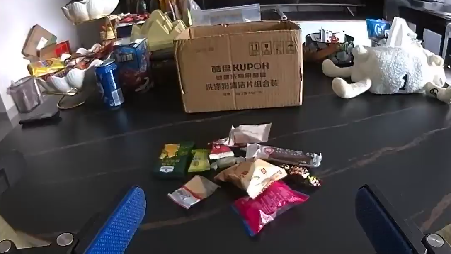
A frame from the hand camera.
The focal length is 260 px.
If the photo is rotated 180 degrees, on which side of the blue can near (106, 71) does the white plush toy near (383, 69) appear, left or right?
left
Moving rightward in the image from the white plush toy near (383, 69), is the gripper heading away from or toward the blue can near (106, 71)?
away from
